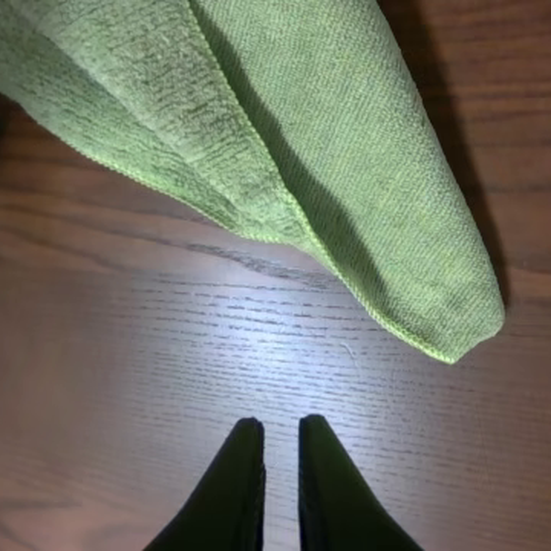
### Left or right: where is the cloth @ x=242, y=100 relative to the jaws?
left

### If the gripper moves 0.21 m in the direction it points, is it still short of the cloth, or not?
no

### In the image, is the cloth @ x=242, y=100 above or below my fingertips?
above

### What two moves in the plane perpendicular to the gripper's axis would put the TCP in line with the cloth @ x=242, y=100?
left by 0.013 m, up by 0.053 m

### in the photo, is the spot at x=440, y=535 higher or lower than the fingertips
lower

